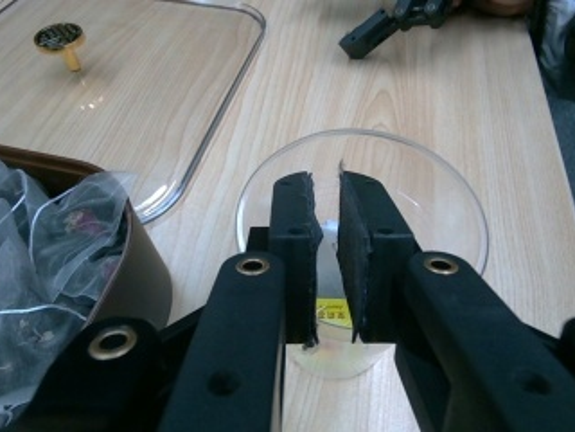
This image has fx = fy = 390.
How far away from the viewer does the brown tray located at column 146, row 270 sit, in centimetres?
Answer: Maybe 16.4cm.
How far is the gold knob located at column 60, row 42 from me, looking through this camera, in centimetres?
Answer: About 27.5cm.
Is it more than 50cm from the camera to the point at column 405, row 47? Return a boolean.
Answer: False
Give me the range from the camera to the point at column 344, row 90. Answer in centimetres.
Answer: Estimated at 29.3cm.
